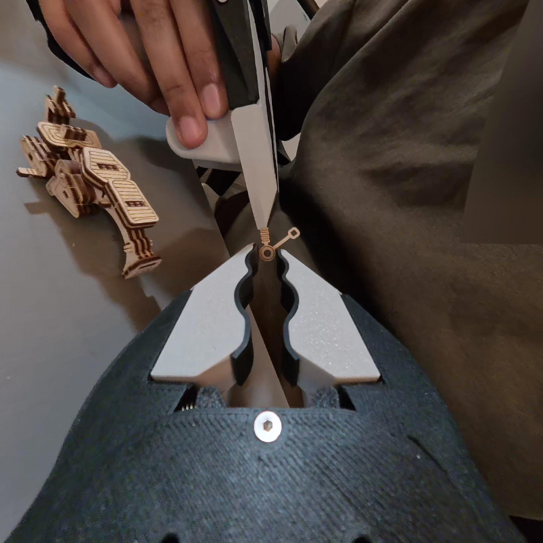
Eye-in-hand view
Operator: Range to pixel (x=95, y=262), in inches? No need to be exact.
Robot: 5 inches.
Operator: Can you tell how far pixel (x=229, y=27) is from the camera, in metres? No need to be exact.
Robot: 0.09 metres.
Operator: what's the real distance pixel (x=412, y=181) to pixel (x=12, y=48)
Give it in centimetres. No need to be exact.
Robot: 28 centimetres.
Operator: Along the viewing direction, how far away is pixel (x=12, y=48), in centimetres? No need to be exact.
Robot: 14 centimetres.
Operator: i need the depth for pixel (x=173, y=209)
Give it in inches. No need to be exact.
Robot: 7 inches.
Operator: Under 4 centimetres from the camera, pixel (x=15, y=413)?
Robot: No.
